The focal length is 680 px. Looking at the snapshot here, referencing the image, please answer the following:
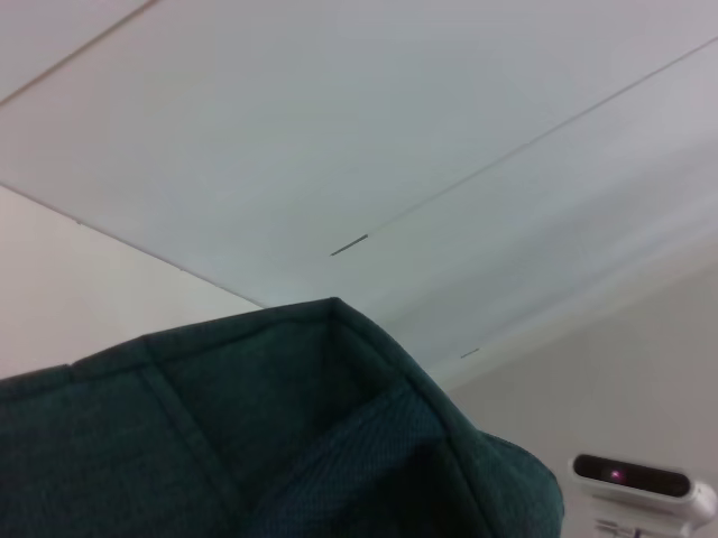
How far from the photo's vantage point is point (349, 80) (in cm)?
47.0

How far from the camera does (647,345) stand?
59.07 inches

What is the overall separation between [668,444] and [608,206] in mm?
786

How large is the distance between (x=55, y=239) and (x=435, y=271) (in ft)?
1.687

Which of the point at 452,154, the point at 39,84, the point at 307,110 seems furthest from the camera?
the point at 452,154

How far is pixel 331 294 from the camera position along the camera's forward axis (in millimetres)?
812

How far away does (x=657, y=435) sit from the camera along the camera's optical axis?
4.793ft

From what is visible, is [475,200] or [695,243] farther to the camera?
[695,243]

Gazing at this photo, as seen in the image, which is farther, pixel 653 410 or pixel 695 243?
pixel 653 410

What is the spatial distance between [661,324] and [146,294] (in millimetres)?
1277

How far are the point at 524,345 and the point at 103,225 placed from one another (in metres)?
1.126

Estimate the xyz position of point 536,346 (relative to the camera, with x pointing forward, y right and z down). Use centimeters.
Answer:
(153.1, 41.3, 16.7)

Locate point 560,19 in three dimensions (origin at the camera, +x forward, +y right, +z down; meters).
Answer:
(0.502, 0.151, -0.184)

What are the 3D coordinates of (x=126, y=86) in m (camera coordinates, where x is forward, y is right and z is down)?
(0.400, -0.131, -0.108)

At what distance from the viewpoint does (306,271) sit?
2.383 feet

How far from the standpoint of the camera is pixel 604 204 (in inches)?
34.71

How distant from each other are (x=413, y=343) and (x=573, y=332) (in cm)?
57.0

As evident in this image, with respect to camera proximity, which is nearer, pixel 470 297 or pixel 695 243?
pixel 470 297

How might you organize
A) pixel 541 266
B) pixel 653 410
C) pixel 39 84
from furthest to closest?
1. pixel 653 410
2. pixel 541 266
3. pixel 39 84

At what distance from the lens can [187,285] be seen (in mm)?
618

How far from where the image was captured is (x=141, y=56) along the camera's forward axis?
385 mm

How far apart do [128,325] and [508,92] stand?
0.350 m

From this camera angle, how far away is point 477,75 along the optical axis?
0.523m
